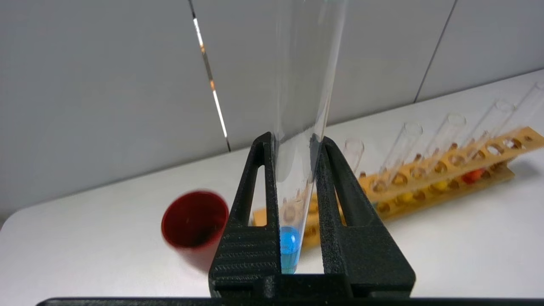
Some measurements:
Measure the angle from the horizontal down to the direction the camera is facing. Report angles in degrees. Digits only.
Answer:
49
